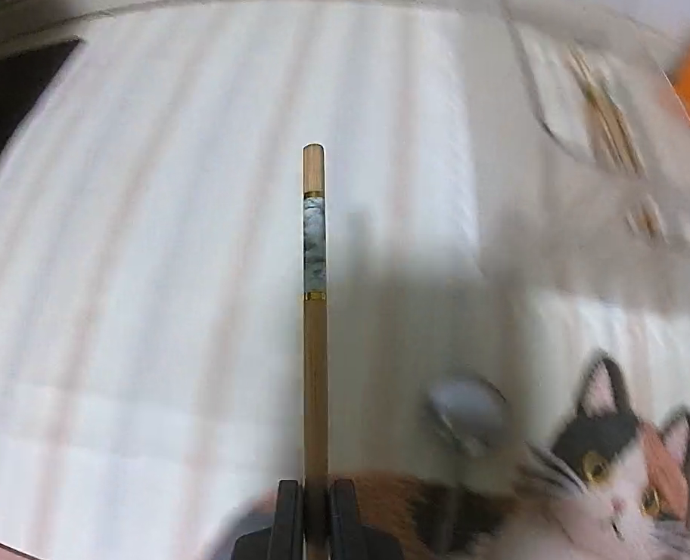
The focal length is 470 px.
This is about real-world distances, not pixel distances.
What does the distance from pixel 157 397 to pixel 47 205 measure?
0.166 m

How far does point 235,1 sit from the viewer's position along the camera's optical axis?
0.388 m

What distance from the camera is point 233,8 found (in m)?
0.380

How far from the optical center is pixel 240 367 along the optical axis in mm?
214

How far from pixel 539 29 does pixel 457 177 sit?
23.8cm

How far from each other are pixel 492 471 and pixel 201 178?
23.0 cm

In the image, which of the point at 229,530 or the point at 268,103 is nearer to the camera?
the point at 229,530

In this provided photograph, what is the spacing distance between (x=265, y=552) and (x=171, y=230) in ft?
0.704

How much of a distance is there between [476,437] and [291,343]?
0.099m

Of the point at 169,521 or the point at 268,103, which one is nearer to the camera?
the point at 169,521

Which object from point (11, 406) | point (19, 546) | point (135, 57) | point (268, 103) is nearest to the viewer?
point (19, 546)

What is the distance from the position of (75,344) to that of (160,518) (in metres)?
0.105

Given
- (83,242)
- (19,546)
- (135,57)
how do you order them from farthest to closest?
1. (135,57)
2. (83,242)
3. (19,546)

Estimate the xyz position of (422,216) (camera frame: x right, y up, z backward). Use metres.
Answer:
(0.044, 0.037, -0.260)

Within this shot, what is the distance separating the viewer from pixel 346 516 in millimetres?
87

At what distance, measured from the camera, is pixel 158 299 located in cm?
23.1

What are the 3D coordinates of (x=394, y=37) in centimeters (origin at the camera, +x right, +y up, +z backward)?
(4.4, 20.8, -35.4)

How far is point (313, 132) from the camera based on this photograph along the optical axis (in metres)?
0.291

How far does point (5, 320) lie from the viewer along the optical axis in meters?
0.223

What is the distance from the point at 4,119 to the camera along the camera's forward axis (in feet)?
1.025

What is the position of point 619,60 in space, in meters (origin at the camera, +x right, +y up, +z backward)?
(0.278, 0.238, -0.375)

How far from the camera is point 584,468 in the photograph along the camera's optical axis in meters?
0.194
